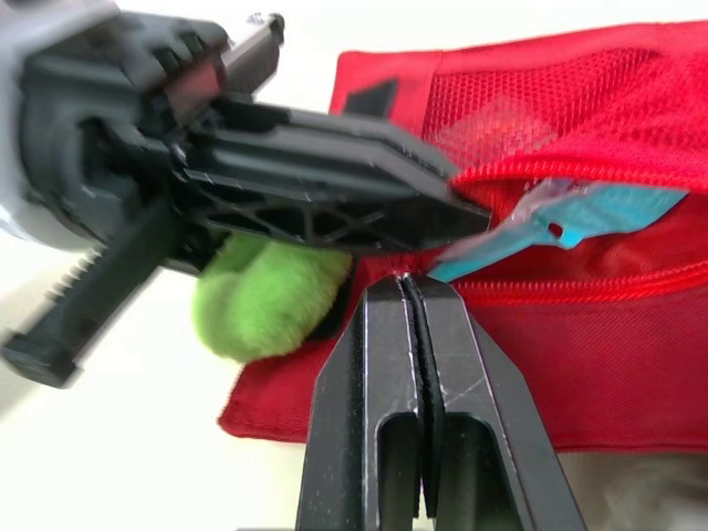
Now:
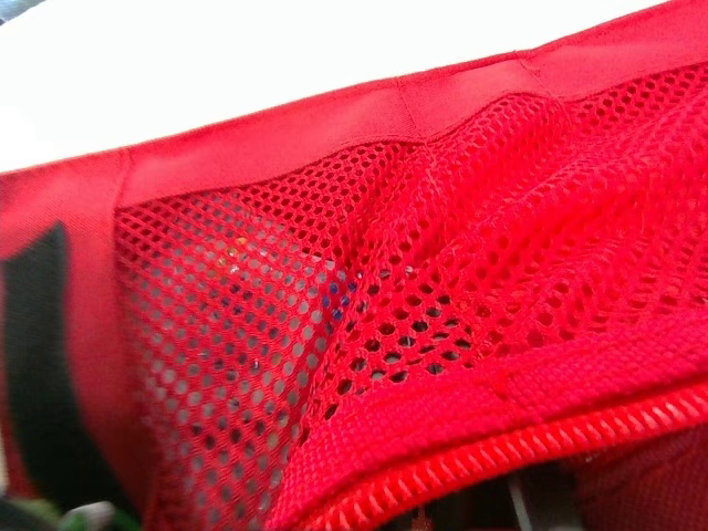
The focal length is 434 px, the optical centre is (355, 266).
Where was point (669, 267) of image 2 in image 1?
out of view
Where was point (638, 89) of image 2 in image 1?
out of view
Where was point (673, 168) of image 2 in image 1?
out of view
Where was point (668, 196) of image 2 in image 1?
out of view
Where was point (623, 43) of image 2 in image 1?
out of view
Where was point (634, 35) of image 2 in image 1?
out of view
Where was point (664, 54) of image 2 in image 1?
out of view
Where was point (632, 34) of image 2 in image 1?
out of view
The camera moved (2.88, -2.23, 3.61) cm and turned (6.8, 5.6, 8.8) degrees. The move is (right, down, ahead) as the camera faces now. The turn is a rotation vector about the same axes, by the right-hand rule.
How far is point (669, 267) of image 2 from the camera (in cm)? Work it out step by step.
Same point in image 1: out of view, so can't triangulate
Depth ≈ 8.6 cm
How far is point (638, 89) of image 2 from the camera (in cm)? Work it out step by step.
Same point in image 1: out of view, so can't triangulate
Depth ≈ 11.8 cm
